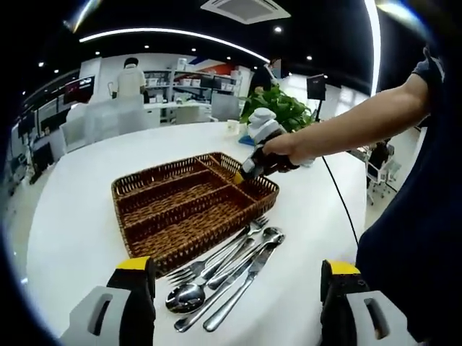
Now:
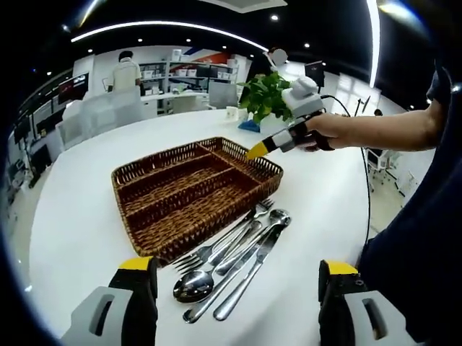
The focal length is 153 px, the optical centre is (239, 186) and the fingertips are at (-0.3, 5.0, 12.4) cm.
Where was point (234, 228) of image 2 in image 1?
[228, 245]
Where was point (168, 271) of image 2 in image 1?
[162, 283]
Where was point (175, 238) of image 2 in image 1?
[169, 252]
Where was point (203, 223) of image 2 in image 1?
[197, 239]
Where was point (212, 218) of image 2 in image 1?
[206, 235]
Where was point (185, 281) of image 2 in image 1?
[178, 292]
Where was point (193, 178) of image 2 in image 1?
[191, 193]
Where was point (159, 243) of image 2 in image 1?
[154, 255]
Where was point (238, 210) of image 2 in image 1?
[232, 228]
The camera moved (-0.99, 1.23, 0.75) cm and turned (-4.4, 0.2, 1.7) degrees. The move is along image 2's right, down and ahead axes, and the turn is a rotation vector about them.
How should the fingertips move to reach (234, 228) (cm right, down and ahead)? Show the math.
Match in image 1: (228, 245)
Lens distortion: small
Corrected for the turn = (228, 245) rotated by (4.4, -0.2, -1.7) degrees = (229, 232)
Parallax in x = 229 − 234 = -5 px, too small to triangulate
Estimated depth ≈ 26.5 cm
Right of the camera ≈ -0.8 cm
Down from the camera ≈ 7.5 cm
Offset = (right, down, depth) − fingertips = (-0.8, 7.5, 26.5) − (-0.3, 5.0, 12.4) = (-0.5, 2.5, 14.1) cm
Between the fingers? no
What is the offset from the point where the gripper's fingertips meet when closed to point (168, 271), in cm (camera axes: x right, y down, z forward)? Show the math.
Match in image 1: (162, 283)
Lens distortion: too large to triangulate
Estimated depth ≈ 18.0 cm
Right of the camera ≈ -10.3 cm
Down from the camera ≈ 12.3 cm
Offset = (right, down, depth) − fingertips = (-10.3, 12.3, 18.0) − (-0.3, 5.0, 12.4) = (-10.0, 7.3, 5.6) cm
Between the fingers? no
